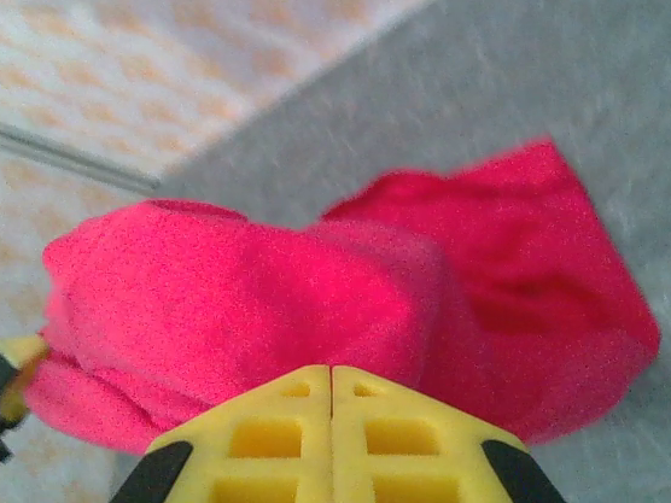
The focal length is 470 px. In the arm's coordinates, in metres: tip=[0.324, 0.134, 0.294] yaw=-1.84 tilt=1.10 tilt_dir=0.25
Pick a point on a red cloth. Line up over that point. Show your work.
Red cloth: at (478, 287)
Going straight down, the gripper lands at: (666, 411)
Gap right in the image ≈ -0.096 m
Gap up in the image ≈ 0.089 m
Image right, in the arm's axes = (cos(yaw), sin(yaw)) = (cos(-1.84), sin(-1.84)) = (-0.266, -0.964)
Image up, in the arm's axes = (-sin(yaw), cos(yaw)) = (0.964, -0.266)
Move = gap right × image right + gap up × image up = -0.096 × (-0.266, -0.964) + 0.089 × (0.964, -0.266) = (0.111, 0.069) m
Target = tip + move = (0.324, 0.134) + (0.111, 0.069) = (0.435, 0.203) m
Length of the move = √(0.111² + 0.069²) = 0.131 m
Already lined up (within 0.02 m)? 0.131 ≥ 0.02, so no
